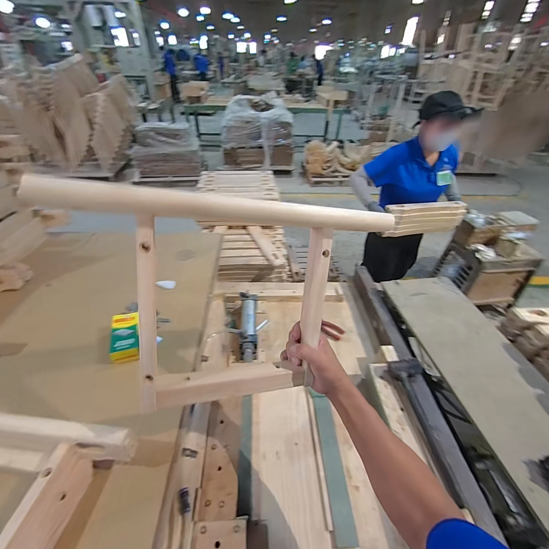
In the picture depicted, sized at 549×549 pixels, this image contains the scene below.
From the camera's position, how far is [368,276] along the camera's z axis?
3.682ft

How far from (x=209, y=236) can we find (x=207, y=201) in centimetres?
76.9

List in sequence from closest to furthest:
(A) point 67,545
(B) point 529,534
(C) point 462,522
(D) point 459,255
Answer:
1. (C) point 462,522
2. (A) point 67,545
3. (B) point 529,534
4. (D) point 459,255

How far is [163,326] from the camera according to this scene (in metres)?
0.77

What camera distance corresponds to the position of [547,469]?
21.59 inches

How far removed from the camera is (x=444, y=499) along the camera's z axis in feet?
1.21

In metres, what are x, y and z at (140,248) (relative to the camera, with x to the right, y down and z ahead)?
(-0.172, -0.033, 0.342)

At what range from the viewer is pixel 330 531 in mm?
562

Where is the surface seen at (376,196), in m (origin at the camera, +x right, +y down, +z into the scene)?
(0.618, -0.468, 1.616)

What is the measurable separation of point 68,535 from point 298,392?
556mm

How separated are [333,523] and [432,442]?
28.5cm

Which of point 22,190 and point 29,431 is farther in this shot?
point 29,431

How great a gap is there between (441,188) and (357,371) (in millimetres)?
1203

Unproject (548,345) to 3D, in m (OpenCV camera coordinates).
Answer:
(0.790, 0.205, 0.771)

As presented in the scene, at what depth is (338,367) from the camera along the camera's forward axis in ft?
1.58

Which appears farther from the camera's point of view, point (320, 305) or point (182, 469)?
point (182, 469)

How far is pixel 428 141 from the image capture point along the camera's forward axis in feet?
4.39

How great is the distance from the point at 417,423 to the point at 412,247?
123.4 centimetres

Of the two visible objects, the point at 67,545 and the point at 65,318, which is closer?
the point at 67,545

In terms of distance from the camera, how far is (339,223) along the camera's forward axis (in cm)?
41.0

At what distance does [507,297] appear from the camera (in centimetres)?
208.5

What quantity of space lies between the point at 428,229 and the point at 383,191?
0.33m

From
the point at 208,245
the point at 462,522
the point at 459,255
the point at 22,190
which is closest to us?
the point at 22,190
